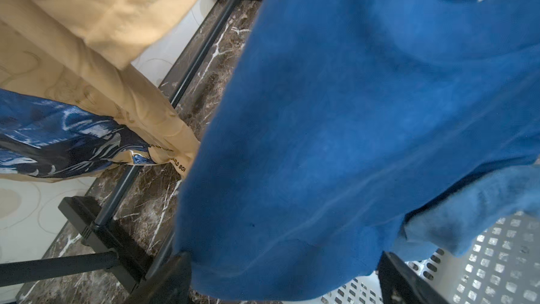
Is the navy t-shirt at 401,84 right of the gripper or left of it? right
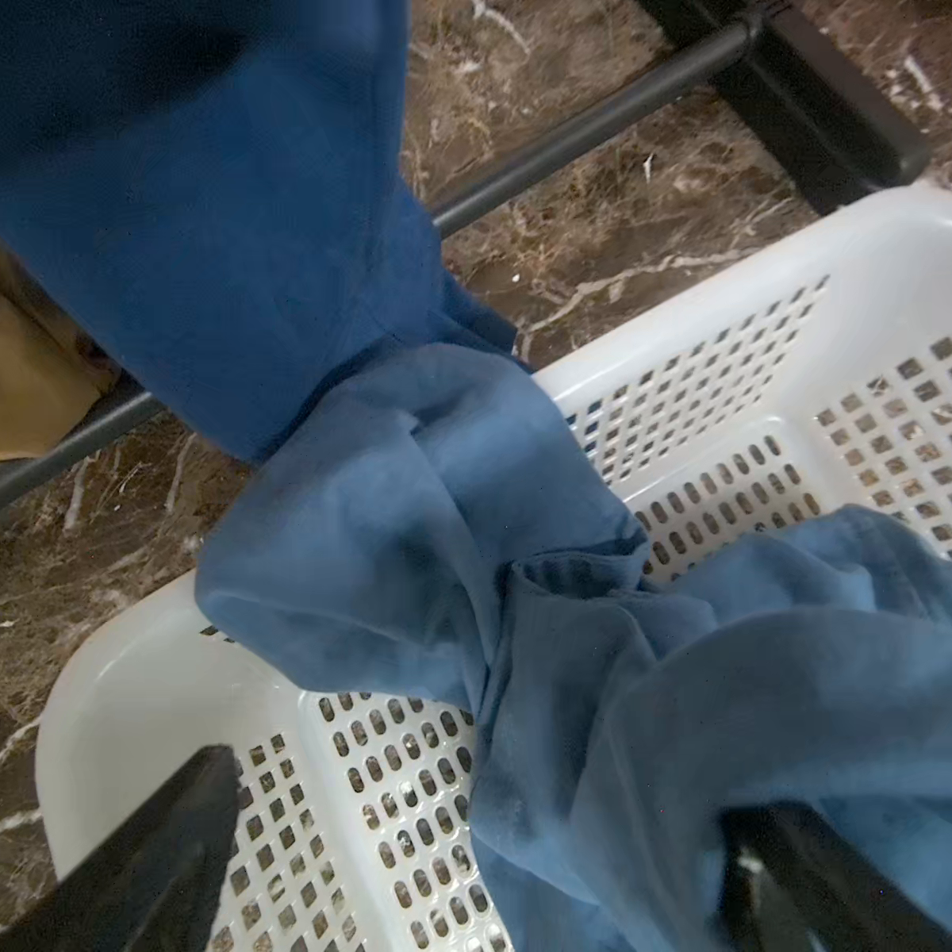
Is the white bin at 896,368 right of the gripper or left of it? right
